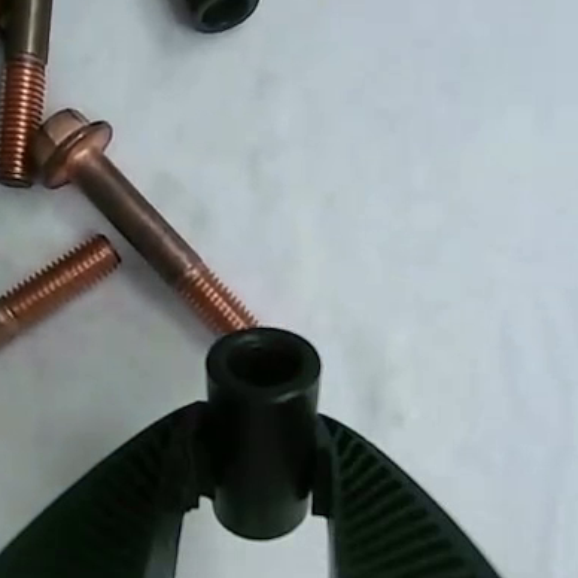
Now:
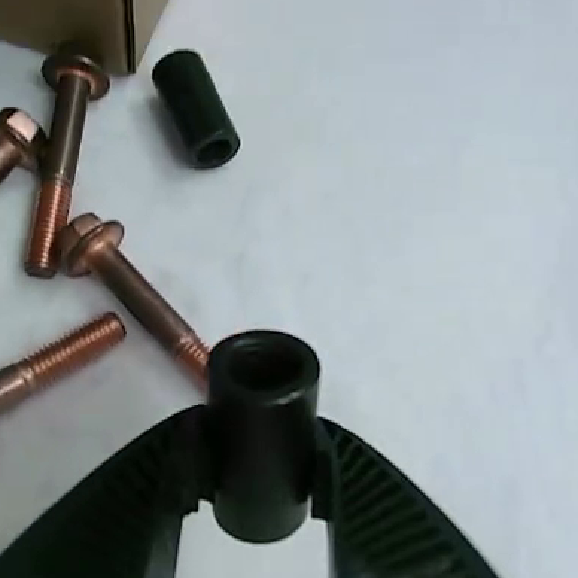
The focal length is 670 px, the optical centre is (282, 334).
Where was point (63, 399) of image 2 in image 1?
[53, 338]
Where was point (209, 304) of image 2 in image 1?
[219, 218]
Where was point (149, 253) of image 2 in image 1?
[145, 153]
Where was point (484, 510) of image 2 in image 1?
[524, 462]
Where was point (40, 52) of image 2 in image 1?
out of view
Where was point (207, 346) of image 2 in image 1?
[217, 279]
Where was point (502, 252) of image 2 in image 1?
out of view
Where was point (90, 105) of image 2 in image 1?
out of view
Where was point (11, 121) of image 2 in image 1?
out of view
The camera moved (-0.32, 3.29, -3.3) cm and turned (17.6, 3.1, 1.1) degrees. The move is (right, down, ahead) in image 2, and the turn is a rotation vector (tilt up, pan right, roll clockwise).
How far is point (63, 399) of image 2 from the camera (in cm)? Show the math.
Same point in image 1: (53, 338)
Lens distortion: small
Without the rotation = (53, 338) rotated by (-17.6, -3.1, -1.1) degrees = (0, 559)
Disparity in y = 559 - 399 = 160 px
Pixels from centre = 559 - 334 = 225 px
Depth = (focal length · move down - pixels from centre · move ahead) / disparity = (670 · 3.29 - 225 · (-3.3)) / 160 = (2204.3 - (-742.5)) / 160 = 2946.8 / 160 = 18.4 cm
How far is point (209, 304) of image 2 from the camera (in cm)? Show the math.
Same point in image 1: (219, 218)
Lens distortion: small
Without the rotation = (219, 218) rotated by (-17.6, -3.1, -1.1) degrees = (182, 427)
Disparity in y = 427 - 304 = 123 px
Pixels from centre = 427 - 334 = 93 px
Depth = (focal length · move down - pixels from centre · move ahead) / disparity = (670 · 3.29 - 93 · (-3.3)) / 123 = (2204.3 - (-306.9)) / 123 = 2511.2 / 123 = 20.4 cm
